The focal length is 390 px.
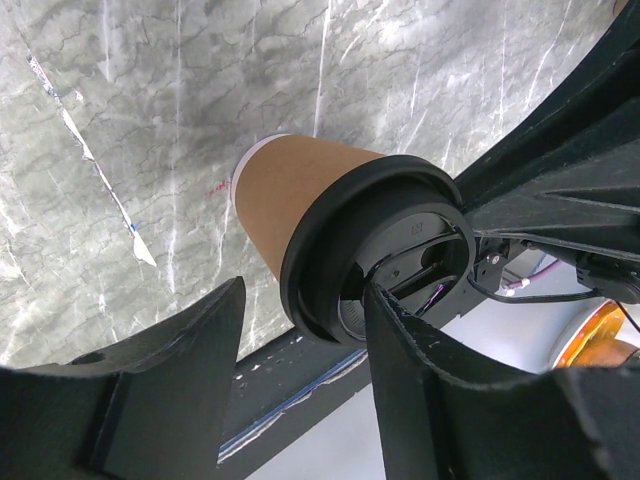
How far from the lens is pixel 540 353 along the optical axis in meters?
0.66

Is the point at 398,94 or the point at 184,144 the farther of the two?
the point at 398,94

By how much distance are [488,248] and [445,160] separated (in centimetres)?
12.6

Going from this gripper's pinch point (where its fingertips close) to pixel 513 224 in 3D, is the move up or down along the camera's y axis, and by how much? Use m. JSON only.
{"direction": "up", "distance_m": 0.025}

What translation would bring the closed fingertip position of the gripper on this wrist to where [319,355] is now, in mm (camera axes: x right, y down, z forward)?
(7, 77, 178)

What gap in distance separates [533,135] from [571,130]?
0.01 metres

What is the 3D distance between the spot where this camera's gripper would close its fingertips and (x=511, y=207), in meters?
0.09

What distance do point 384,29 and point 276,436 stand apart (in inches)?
12.71

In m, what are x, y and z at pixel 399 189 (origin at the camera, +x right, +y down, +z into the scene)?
(0.029, -0.019, 0.142)

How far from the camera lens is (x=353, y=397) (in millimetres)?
386

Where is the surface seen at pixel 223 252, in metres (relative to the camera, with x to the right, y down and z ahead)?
(-0.057, 0.006, 0.234)

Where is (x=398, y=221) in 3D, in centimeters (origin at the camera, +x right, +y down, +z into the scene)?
(2.7, -0.7, 13.5)

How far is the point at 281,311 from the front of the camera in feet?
0.93

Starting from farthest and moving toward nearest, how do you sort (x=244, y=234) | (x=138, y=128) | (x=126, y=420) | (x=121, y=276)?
(x=244, y=234) > (x=121, y=276) > (x=138, y=128) > (x=126, y=420)

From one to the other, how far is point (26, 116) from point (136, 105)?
42 mm

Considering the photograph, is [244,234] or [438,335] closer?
[438,335]

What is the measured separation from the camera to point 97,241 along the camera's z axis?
0.626 ft

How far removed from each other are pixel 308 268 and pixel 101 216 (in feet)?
0.37

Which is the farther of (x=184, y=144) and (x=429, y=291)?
(x=184, y=144)

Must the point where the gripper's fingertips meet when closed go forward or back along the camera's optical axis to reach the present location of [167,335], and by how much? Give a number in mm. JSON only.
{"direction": "back", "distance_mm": 59}

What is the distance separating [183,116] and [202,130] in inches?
0.45

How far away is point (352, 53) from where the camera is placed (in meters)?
0.22

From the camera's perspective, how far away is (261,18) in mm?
187

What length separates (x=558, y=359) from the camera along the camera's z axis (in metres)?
0.66

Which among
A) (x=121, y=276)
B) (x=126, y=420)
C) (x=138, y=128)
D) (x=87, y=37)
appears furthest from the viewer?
(x=121, y=276)

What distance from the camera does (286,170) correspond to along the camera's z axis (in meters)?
0.17

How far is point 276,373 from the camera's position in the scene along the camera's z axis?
30.8cm
